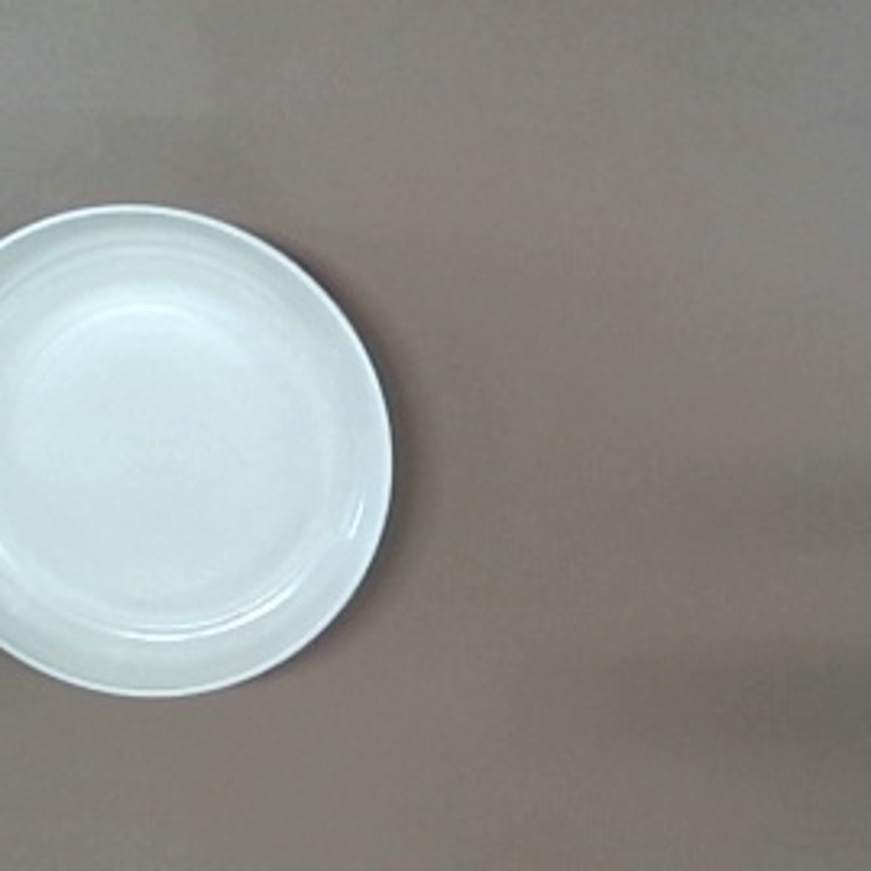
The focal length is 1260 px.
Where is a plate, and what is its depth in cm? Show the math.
Pixel: (140, 416)
Edges: (140, 205), (140, 694)
Apparent size = 694 - 205 = 489 px
Physical size ~ 20.0 cm
Depth = focal length * physical size / apparent size = 1260 * 20.0 / 489 = 51.5 cm
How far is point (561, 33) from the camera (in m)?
0.481
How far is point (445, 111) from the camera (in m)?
0.488
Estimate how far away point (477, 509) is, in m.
0.522
